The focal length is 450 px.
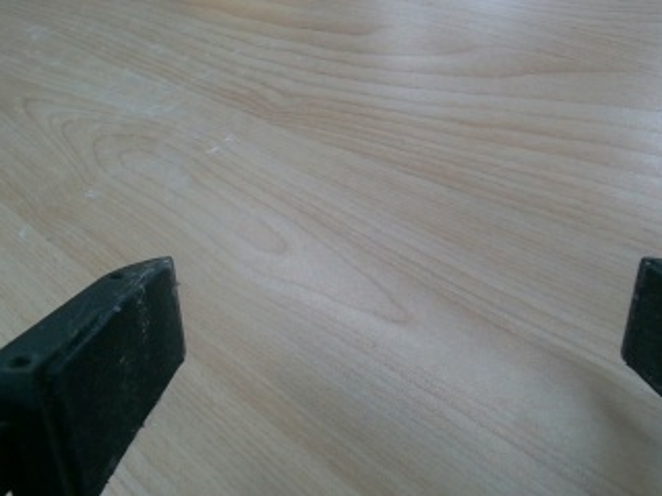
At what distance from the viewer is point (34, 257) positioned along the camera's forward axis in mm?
175

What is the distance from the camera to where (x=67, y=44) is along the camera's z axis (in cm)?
29.5

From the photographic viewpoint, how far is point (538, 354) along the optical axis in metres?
0.108

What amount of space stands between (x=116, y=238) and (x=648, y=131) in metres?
0.190

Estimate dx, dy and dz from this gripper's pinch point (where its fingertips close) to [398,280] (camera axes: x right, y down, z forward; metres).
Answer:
(0.002, 0.003, 0.019)

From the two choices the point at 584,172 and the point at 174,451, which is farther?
the point at 584,172

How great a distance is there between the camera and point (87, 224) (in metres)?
0.180

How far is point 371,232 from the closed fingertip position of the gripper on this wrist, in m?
0.035

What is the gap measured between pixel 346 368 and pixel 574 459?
0.056 m

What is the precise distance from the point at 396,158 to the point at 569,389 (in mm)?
95

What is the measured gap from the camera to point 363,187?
0.516 feet

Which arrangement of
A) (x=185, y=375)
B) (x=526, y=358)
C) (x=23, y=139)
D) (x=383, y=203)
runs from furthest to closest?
1. (x=23, y=139)
2. (x=383, y=203)
3. (x=185, y=375)
4. (x=526, y=358)

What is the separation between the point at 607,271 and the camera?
0.116m

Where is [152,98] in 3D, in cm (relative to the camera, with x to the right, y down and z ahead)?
(-8.8, -7.4, 22.9)

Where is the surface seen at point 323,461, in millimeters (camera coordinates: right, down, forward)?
(-1, 50, 105)

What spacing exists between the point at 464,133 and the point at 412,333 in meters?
0.082

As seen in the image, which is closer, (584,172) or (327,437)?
(327,437)

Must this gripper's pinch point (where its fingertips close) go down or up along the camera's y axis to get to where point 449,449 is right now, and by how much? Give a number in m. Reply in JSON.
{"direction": "down", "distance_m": 0.039}

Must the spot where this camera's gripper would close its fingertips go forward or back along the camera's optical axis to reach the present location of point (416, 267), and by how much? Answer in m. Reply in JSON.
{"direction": "forward", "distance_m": 0.020}

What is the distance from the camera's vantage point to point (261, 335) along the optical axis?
13.0 cm

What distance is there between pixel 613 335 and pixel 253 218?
116 mm

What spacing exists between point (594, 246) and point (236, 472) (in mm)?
112

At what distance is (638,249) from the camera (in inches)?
4.63

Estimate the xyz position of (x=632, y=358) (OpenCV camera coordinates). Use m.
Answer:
(0.068, 0.025, 0.095)

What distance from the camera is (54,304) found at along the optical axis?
0.156 meters

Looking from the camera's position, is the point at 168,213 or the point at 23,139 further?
the point at 23,139

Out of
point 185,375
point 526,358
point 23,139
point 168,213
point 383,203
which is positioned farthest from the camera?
point 23,139
